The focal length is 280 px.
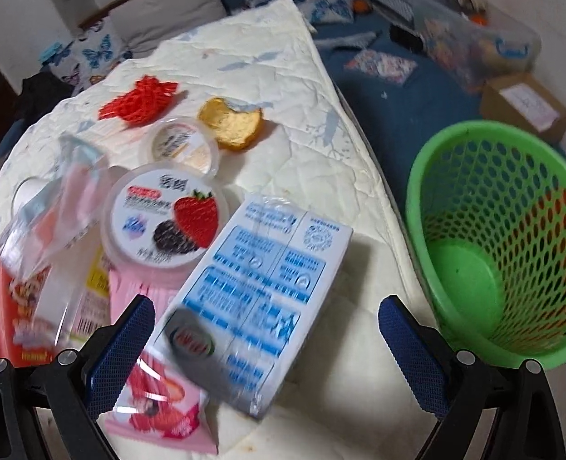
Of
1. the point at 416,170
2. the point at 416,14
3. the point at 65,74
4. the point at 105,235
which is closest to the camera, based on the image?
the point at 105,235

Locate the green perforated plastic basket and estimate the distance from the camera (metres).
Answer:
(506, 238), 0.335 metres

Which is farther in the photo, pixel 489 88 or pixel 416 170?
pixel 489 88

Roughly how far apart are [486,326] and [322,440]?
37.7 cm

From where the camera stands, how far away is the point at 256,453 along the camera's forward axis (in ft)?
0.40

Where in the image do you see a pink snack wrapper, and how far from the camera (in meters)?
(159, 416), 0.122 meters

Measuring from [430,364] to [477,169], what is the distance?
0.33 meters

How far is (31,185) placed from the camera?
21.0 centimetres

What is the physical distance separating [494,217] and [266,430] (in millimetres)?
414

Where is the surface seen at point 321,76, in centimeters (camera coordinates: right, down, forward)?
(4.5, -17.1, 27.9)

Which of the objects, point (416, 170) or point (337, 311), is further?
point (416, 170)

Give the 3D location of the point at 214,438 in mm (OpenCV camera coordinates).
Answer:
(-39, 126, 129)

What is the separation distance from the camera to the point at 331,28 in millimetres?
992

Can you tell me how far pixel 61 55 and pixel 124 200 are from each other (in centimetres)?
187.4

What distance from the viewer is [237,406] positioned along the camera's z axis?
0.10m

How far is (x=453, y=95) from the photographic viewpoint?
0.65 metres

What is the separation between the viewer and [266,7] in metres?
0.41

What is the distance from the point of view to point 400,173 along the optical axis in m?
0.57

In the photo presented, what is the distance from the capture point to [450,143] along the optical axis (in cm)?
25.6

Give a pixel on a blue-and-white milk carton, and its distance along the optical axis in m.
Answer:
(259,304), 0.120 m
